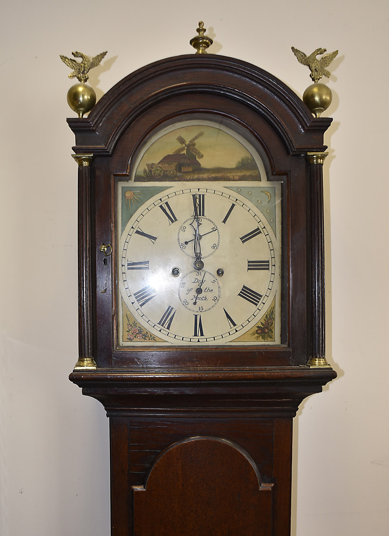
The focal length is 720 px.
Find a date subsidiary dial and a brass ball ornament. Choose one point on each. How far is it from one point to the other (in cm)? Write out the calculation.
Date subsidiary dial: pixel (199, 291), depth ≈ 142.1 cm
Brass ball ornament: pixel (81, 99), depth ≈ 138.7 cm
Offset across the image ≈ 43.7 cm
Depth offset = 142.1 − 138.7 = 3.4 cm
Distance = √(offset across the image² + depth offset²) = √(43.7² + 3.4²) = 43.8 cm
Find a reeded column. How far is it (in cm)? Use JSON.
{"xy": [85, 263], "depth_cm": 138.9}
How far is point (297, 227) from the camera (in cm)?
141.0
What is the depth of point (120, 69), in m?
1.70
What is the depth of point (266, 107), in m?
1.39
